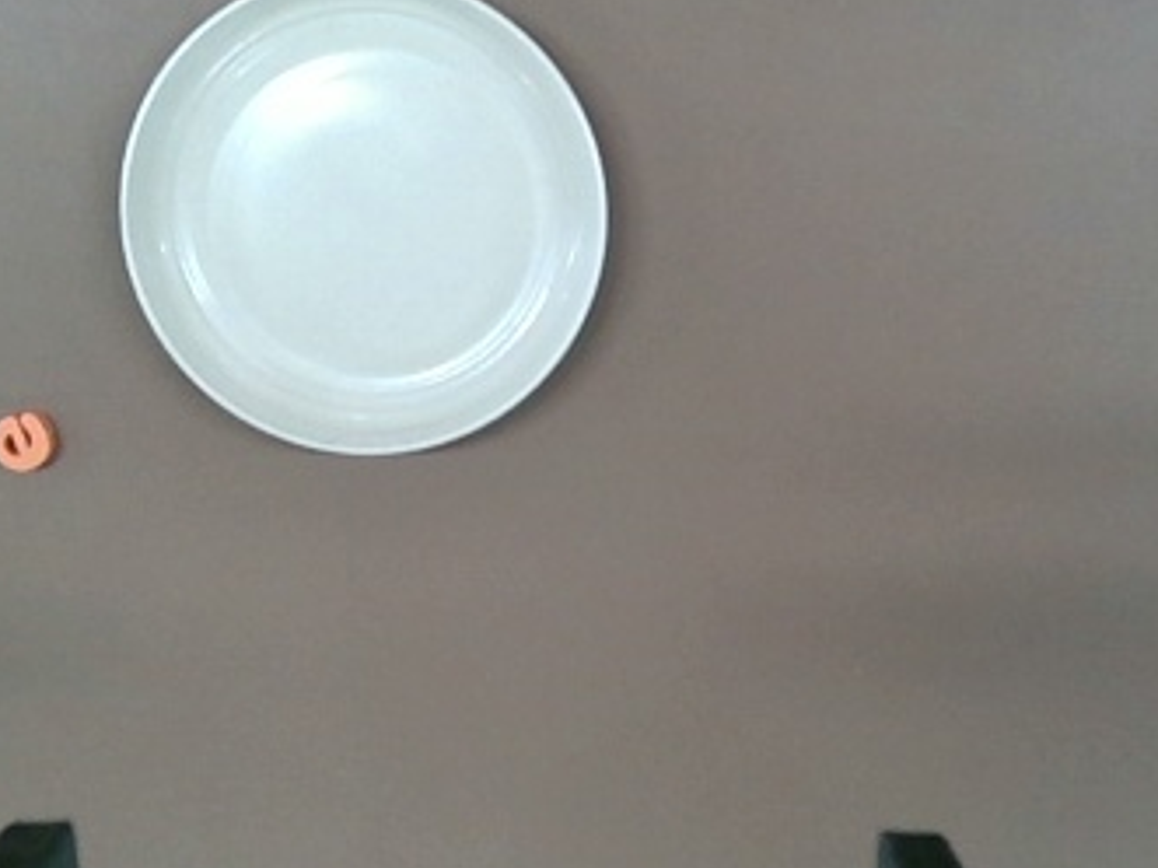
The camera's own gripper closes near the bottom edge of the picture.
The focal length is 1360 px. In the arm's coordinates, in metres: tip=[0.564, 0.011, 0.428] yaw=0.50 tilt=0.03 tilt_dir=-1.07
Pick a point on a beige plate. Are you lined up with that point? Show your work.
Beige plate: pixel (369, 215)
Where the gripper would land: (543, 366)
Error right in the picture ≈ -0.074 m
Error up in the picture ≈ 0.063 m
Picture right, in the arm's axes = (cos(yaw), sin(yaw)) = (cos(0.50), sin(0.50)) = (0.878, 0.479)
Picture up, in the arm's axes = (-sin(yaw), cos(yaw)) = (-0.479, 0.878)
Move = error right × picture right + error up × picture up = -0.074 × (0.878, 0.479) + 0.063 × (-0.479, 0.878) = (-0.095, 0.020) m
New position = tip + move = (0.564, 0.011) + (-0.095, 0.020) = (0.469, 0.031) m
Length of the move = √((-0.095)² + 0.020²) = 0.097 m
Lined up (within 0.02 m)? 0.097 ≥ 0.02, so no
